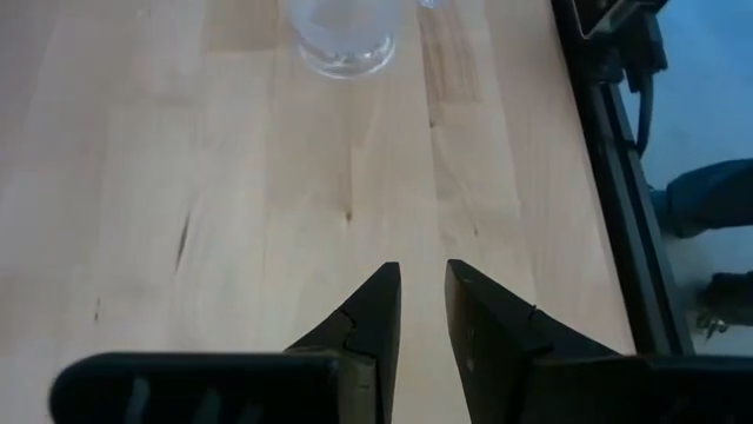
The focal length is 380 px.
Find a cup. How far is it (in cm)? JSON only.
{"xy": [342, 30], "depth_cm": 25.2}
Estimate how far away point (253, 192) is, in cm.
21.2
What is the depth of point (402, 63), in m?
0.247
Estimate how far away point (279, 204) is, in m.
0.210
